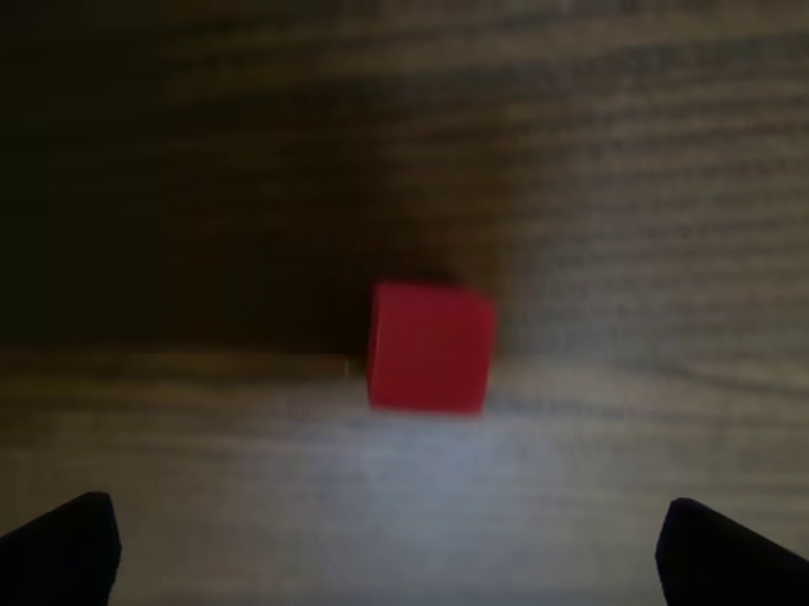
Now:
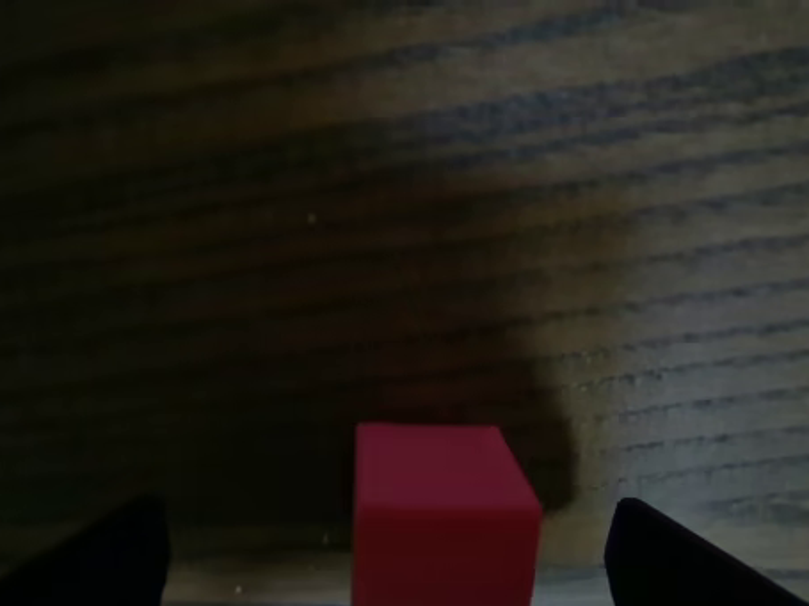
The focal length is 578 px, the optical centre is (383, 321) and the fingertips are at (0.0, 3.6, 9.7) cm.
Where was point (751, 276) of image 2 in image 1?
[639, 196]
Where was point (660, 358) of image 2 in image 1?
[582, 249]
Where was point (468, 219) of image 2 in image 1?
[456, 145]
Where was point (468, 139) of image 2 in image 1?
[458, 91]
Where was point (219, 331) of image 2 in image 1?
[289, 210]
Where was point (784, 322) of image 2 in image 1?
[663, 230]
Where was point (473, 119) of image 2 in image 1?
[461, 78]
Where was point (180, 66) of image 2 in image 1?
[277, 31]
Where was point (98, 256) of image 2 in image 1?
[214, 153]
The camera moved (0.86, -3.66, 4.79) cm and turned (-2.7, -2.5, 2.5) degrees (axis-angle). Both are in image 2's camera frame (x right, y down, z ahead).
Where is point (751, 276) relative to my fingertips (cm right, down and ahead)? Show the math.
Same point in image 1: (639, 196)
Lens distortion: small
Corrected for the turn = (639, 196) rotated by (2.7, 2.5, -2.5) degrees = (667, 152)
Parallax in y = 152 - 276 = -124 px
Pixels from centre = 152 - 321 = -169 px
Depth = (focal length × move down - pixels from centre × move ahead) / parallax = (578 × (-3.66) - (-169) × 4.79) / (-124) = (-2115.48 - (-809.51)) / (-124) = -1305.97 / (-124) = 10.5 cm
Right of the camera = (x - centre x) × depth / focal length = (751 - 383) × 10.5 / 578 = 6.7 cm
Down from the camera = (y - centre y) × depth / focal length = (276 - 321) × 10.5 / 578 = -0.8 cm
From the fingertips = (right, down, depth) - fingertips = (6.7, -0.8, 10.5) - (0.0, 3.6, 9.7) = (6.7, -4.4, 0.8) cm
Would the fingertips close on that exact spot? no
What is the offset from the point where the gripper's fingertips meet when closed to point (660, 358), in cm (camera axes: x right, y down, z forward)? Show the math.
Same point in image 1: (582, 249)
Lens distortion: small
Corrected for the turn = (582, 249) rotated by (2.7, 2.5, -2.5) degrees = (608, 210)
Parallax in y = 210 - 358 = -148 px
Pixels from centre = 210 - 321 = -111 px
Depth = (focal length × move down - pixels from centre × move ahead) / parallax = (578 × (-3.66) - (-111) × 4.79) / (-148) = (-2115.48 - (-531.69)) / (-148) = -1583.79 / (-148) = 10.7 cm
Right of the camera = (x - centre x) × depth / focal length = (660 - 383) × 10.7 / 578 = 5.1 cm
Down from the camera = (y - centre y) × depth / focal length = (358 - 321) × 10.7 / 578 = 0.7 cm
From the fingertips = (right, down, depth) - fingertips = (5.1, 0.7, 10.7) - (0.0, 3.6, 9.7) = (5.1, -2.9, 1.0) cm
Would the fingertips close on that exact spot? no
